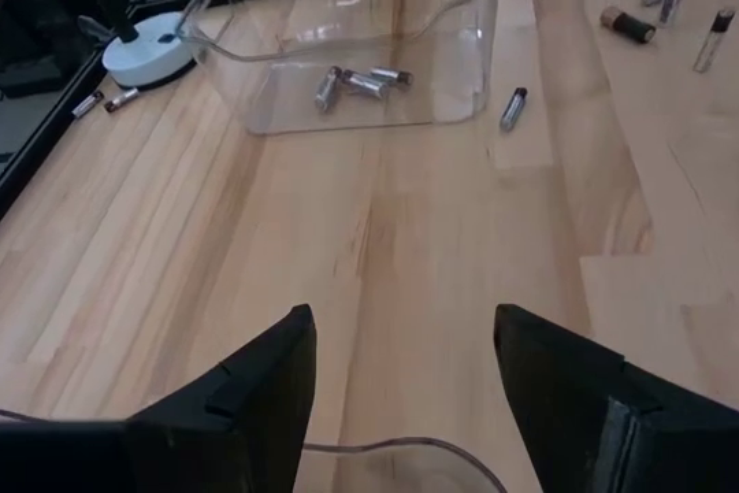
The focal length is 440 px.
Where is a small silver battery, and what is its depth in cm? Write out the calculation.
Position in the image: (360, 82)
Edge pixels: (341, 77), (388, 92)
Size in pixels = √((388 − 341)² + (92 − 77)²) = 49 px
Actual size ≈ 3.9 cm
Depth = focal length × actual size ÷ size in pixels = 440 × 3.9 ÷ 49 = 35.0 cm
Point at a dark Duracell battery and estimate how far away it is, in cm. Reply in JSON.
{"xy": [616, 19], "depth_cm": 38.7}
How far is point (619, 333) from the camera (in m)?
0.25
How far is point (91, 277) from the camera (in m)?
0.37
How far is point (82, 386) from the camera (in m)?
0.31
